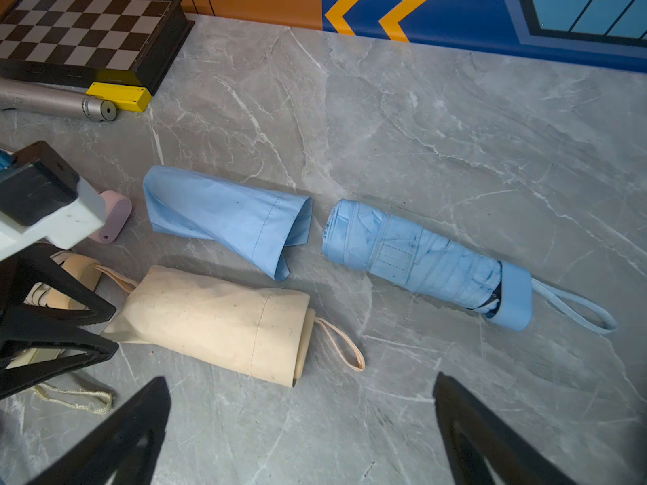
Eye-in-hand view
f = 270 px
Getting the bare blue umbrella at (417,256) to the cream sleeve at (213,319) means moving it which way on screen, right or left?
left
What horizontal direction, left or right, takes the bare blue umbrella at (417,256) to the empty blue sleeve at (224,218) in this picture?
left
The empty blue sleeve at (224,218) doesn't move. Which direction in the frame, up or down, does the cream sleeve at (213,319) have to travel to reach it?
up
